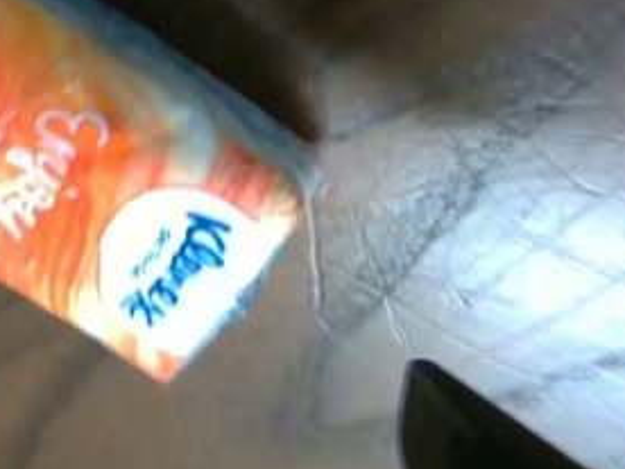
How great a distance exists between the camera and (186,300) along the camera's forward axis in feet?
0.42

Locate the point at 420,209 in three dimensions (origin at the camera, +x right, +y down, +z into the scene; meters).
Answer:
(0.019, -0.005, 0.146)

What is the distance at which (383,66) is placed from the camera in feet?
0.44

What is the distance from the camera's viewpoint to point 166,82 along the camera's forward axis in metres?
0.12

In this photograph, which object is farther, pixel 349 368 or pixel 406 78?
pixel 349 368

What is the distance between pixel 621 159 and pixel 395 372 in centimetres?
6.0

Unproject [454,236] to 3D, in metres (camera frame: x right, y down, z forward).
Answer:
(0.025, 0.000, 0.148)

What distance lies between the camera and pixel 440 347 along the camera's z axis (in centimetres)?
15.9

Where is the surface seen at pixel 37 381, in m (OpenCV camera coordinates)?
(-0.069, 0.038, 0.179)

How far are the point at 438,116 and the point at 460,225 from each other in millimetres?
22

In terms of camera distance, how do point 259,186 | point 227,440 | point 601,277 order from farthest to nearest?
1. point 227,440
2. point 601,277
3. point 259,186

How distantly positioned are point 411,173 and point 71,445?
11.2 cm

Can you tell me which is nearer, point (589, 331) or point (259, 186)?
point (259, 186)

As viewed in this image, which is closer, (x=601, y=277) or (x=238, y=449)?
(x=601, y=277)

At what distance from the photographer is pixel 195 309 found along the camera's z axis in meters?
0.13

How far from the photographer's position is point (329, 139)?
14.2 cm

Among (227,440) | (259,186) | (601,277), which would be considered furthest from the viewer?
(227,440)

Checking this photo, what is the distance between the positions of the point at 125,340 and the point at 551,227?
80 mm

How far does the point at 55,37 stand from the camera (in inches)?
4.48

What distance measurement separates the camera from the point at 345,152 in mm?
143

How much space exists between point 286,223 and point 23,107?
0.05m

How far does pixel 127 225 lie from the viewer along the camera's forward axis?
4.86 inches
